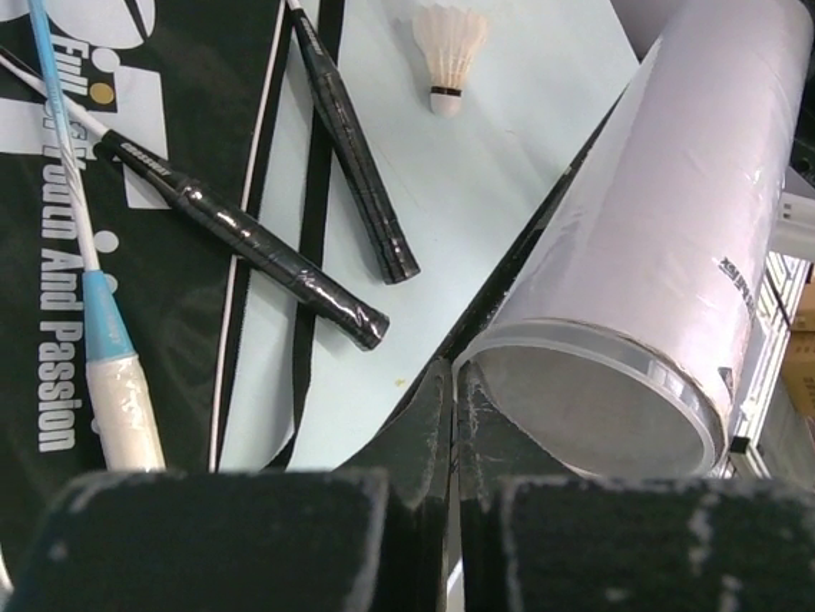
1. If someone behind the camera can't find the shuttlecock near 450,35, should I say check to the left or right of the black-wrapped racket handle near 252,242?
right
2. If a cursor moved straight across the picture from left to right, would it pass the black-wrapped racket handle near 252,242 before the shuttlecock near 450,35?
yes
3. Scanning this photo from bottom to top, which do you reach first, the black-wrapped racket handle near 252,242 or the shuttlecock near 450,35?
the black-wrapped racket handle
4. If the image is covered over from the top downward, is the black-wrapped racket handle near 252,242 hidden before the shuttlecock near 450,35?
no
